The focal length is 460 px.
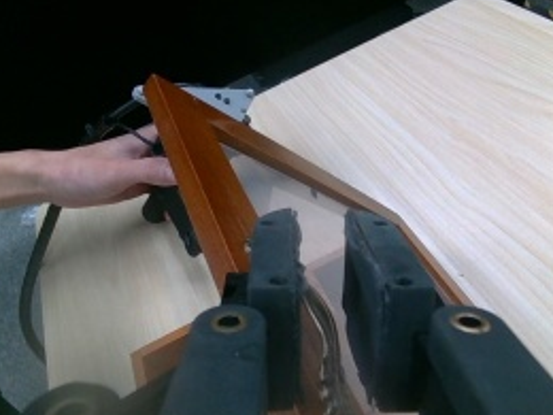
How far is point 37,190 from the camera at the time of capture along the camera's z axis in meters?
0.370

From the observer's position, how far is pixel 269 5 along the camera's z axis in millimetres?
1018

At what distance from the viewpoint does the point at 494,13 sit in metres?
0.541

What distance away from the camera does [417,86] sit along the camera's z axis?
0.492 meters

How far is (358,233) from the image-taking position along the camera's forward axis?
0.326 ft

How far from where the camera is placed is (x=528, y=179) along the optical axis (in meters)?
0.378

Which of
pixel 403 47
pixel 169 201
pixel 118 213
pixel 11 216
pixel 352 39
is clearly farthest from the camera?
pixel 11 216

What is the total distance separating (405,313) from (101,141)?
0.358 m

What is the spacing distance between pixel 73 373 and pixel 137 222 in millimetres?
154

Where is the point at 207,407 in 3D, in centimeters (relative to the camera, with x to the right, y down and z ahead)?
(-0.8, 2.4, 5.4)

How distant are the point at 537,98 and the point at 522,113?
25mm

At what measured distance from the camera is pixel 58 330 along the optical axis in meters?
0.399

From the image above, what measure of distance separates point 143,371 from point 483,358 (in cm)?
27.4

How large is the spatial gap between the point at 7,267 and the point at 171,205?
4.498 ft

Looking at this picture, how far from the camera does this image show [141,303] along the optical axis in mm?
395

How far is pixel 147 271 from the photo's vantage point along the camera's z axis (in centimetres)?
41.7

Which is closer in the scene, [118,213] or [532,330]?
[532,330]

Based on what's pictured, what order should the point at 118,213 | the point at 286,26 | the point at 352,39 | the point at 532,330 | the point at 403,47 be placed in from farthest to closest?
the point at 352,39
the point at 286,26
the point at 403,47
the point at 118,213
the point at 532,330

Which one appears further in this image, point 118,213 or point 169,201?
point 118,213

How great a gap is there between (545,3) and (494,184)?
1.168 meters

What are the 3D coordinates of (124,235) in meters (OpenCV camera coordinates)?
(-0.150, 0.027, 0.456)

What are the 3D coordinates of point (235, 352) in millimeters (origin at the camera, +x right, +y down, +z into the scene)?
(-6, 20, 64)

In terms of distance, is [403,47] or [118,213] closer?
[118,213]
